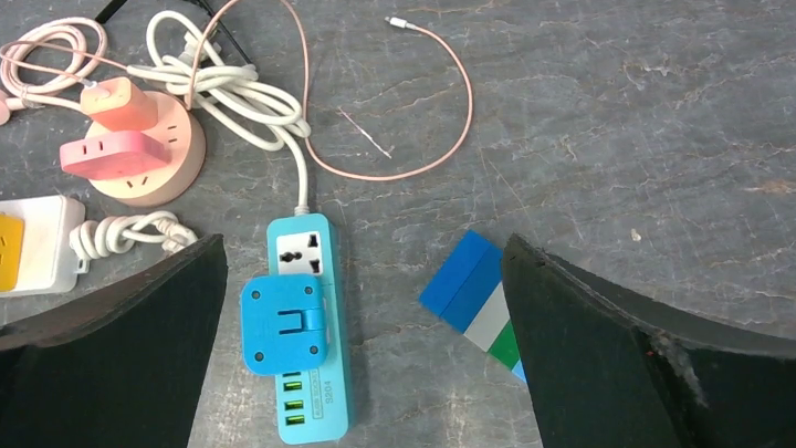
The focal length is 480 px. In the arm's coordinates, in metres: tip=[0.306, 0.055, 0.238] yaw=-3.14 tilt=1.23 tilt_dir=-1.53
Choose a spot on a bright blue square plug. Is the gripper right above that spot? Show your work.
Bright blue square plug: pixel (284, 322)
Where the gripper would land: (402, 312)
Gap right in the picture ≈ -0.076 m
Gap up in the picture ≈ -0.011 m
Picture right, in the arm's axes = (cos(yaw), sin(yaw)) = (cos(-3.14), sin(-3.14)) = (-1.000, -0.002)
Picture up, in the arm's axes = (-sin(yaw), cos(yaw)) = (0.002, -1.000)
Move = gap right × picture right + gap up × picture up = -0.076 × (-1.000, -0.002) + (-0.011) × (0.002, -1.000) = (0.076, 0.011) m
Goal = tip + move = (0.306, 0.055) + (0.076, 0.011) = (0.382, 0.066) m
Distance to move = √(0.076² + 0.011²) = 0.077 m
Lined up (within 0.02 m)? 0.077 ≥ 0.02, so no
